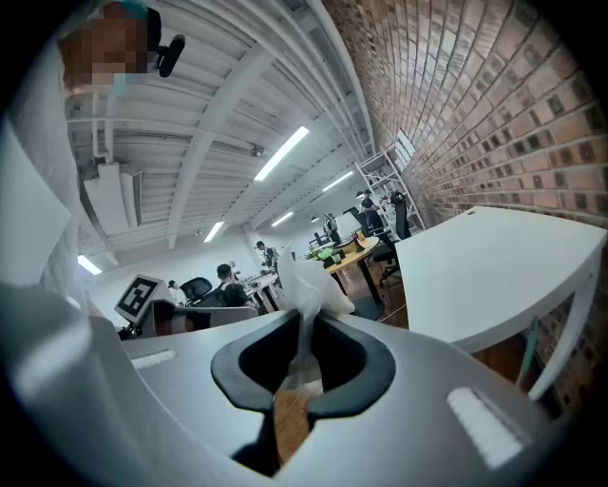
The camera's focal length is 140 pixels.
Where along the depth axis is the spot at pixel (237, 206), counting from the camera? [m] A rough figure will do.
3.78
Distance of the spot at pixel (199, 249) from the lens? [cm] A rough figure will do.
377
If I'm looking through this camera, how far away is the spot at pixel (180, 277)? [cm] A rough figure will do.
310
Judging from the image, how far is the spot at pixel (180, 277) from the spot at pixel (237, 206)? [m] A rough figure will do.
2.60
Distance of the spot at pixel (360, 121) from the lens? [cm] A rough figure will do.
250
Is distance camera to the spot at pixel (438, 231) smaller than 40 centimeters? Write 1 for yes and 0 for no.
0
